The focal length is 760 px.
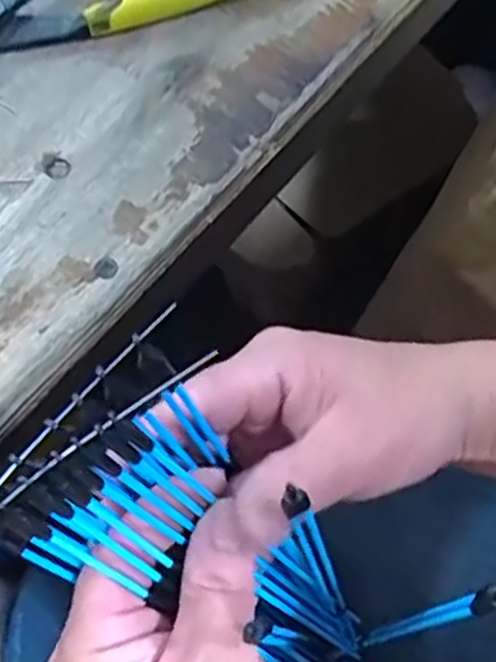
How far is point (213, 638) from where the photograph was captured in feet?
0.679

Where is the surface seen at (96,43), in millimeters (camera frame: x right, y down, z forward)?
(-65, -124, 328)

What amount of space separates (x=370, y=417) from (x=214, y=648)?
0.088 m

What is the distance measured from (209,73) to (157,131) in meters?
0.035

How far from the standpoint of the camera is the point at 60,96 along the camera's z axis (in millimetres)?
317

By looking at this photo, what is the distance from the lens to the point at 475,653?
343 mm

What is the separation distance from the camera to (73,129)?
1.021ft

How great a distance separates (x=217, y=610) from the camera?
8.37 inches

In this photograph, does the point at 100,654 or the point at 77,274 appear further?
the point at 77,274

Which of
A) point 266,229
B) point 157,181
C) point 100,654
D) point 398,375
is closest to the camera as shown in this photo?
point 100,654

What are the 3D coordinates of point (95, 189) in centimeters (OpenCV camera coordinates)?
(-6.0, -5.5, 29.8)

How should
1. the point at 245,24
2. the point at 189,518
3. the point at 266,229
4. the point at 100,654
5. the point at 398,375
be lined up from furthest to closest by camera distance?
the point at 266,229, the point at 245,24, the point at 398,375, the point at 189,518, the point at 100,654

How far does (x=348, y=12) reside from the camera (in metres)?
0.334

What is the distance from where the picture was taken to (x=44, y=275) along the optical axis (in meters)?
0.280

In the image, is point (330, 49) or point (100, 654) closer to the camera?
point (100, 654)

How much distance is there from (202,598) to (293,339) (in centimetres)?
8.7

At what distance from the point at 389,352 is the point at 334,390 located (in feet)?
0.116

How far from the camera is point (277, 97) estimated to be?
0.316 metres

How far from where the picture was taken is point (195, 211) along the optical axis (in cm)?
29.4

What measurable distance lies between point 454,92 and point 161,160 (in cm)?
72.7

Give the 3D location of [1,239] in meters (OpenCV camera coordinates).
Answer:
(-0.094, -0.035, 0.289)

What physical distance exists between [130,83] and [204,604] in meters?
0.213
